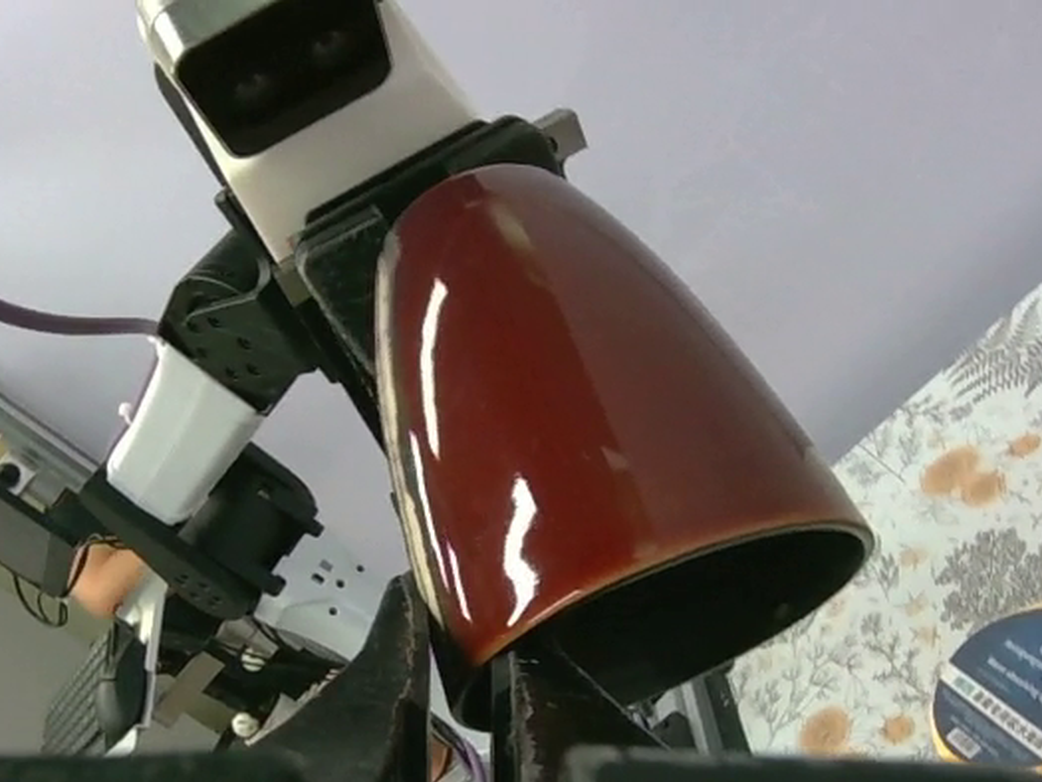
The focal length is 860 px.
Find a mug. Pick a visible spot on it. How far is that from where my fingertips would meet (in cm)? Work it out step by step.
Where the fingertips would meet: at (467, 592), depth ≈ 14.9 cm
Mug: at (556, 397), depth ≈ 11.5 cm
Forward = object depth - fingertip depth = 11.5 - 14.9 = -3.4 cm
Right of the fingertips ≈ 1.2 cm
Down from the fingertips ≈ -3.0 cm
Straight-line distance = √(forward² + right² + down²) = √((-3.4)² + 1.2² + (-3.0)²) = 4.7 cm
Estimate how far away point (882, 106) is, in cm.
69.2
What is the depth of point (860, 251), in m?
0.740
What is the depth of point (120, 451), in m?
0.471
